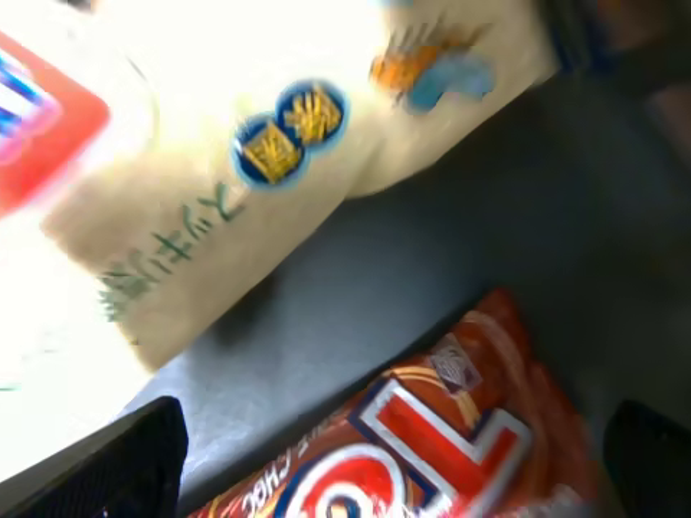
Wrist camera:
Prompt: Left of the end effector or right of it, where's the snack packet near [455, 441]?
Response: Right.

